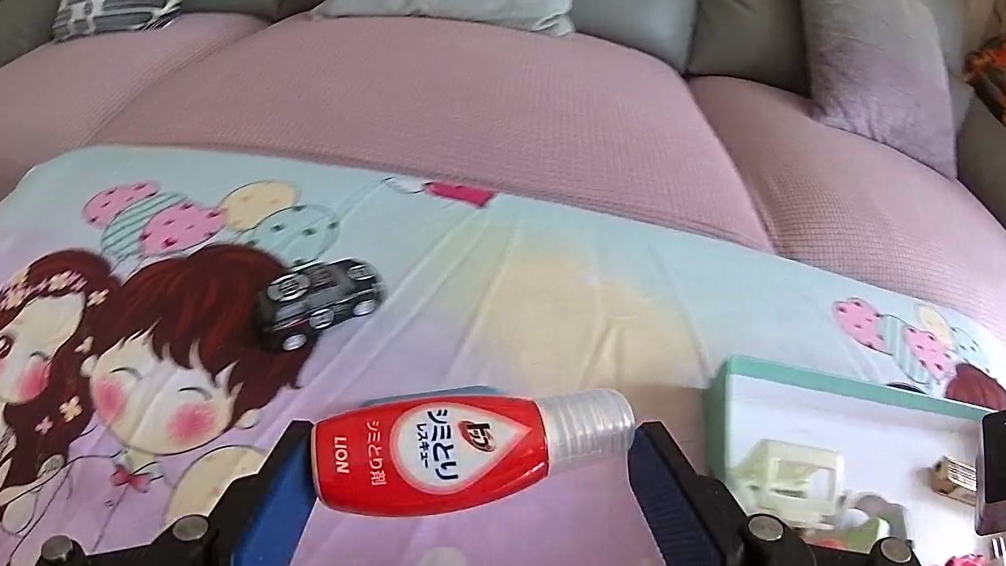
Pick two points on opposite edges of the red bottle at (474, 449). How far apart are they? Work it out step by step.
True size ≈ 2.5 cm
Edge pixels: (469, 395), (479, 504)
Size in the image = √((479 - 469)² + (504 - 395)²) = 109 px
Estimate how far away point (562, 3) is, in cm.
66.9
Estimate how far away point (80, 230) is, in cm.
28.6
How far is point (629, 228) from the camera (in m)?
0.35
